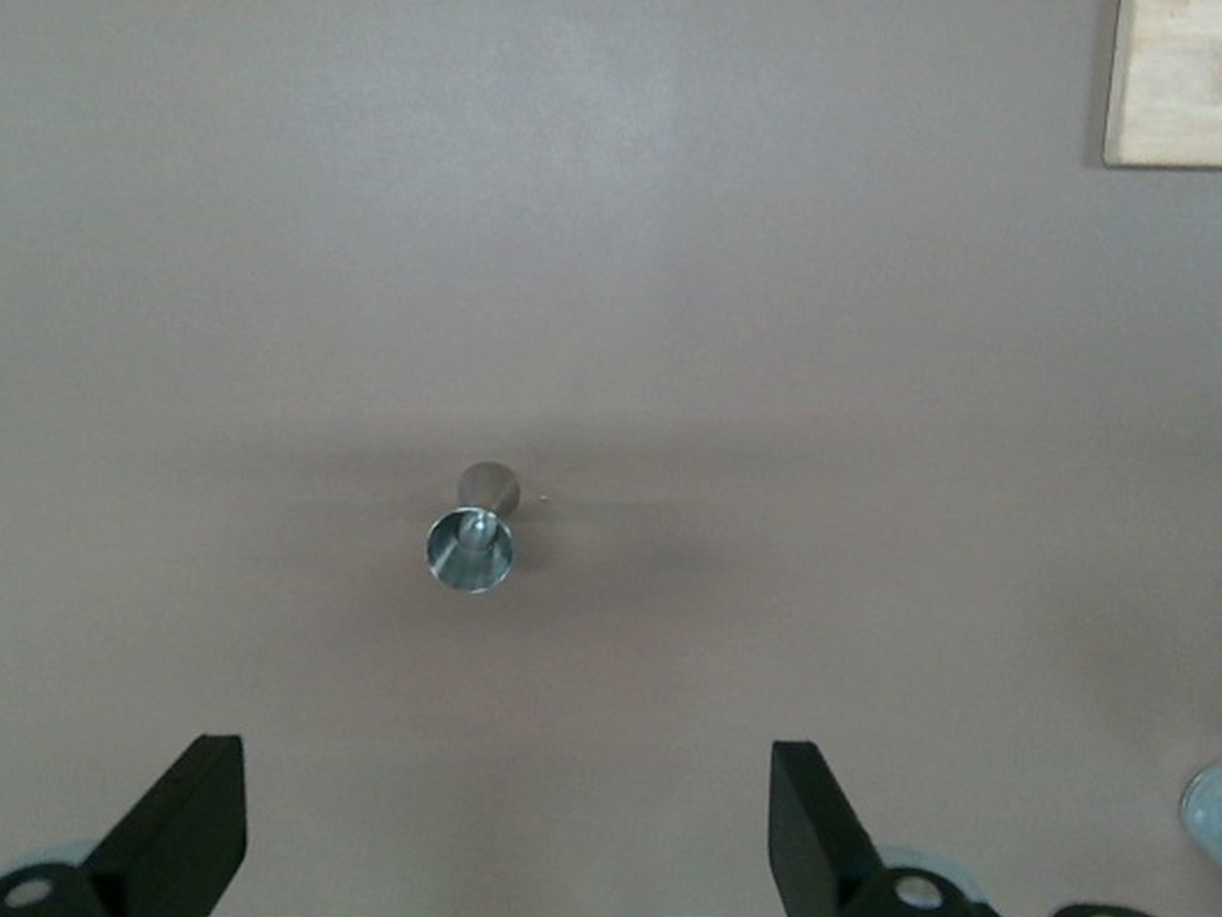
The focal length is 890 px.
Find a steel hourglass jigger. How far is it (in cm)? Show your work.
Pixel: (472, 545)
Opposite edges: (436, 523), (509, 529)
Size in the image = sqrt((509 - 436)^2 + (529 - 523)^2) = 73 px
Physical size: about 4.0 cm
Distance = focal length * physical size / size in the image = 890 * 4.0 / 73 = 48.8 cm
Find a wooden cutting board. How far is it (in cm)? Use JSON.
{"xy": [1174, 116], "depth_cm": 53.3}
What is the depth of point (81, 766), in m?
0.626
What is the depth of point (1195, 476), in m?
0.594
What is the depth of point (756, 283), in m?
0.567
